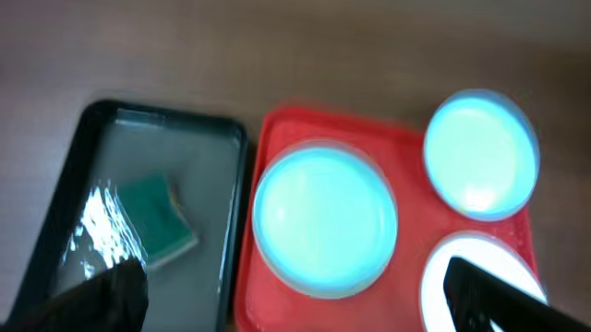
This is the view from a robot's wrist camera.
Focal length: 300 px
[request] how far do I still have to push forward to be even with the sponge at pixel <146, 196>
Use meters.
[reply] Close to 0.213 m.
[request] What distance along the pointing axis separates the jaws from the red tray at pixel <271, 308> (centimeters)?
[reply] 16.4 cm or so.
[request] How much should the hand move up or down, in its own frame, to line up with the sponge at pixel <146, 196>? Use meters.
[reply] The up/down offset of the sponge at pixel <146, 196> from the tool axis, in the end effector's frame, is 0.105 m down.
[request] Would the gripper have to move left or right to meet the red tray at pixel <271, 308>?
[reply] Left, that's it.
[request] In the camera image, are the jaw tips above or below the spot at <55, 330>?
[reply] In the camera image, the jaw tips are above the spot at <55, 330>.
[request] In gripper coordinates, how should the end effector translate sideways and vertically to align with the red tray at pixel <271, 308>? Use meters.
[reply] It's 0.027 m left and 0.223 m down in the gripper's frame.
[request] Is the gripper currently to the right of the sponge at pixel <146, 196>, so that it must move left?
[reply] Yes
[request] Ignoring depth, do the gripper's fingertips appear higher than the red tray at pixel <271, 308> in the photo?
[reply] Yes.
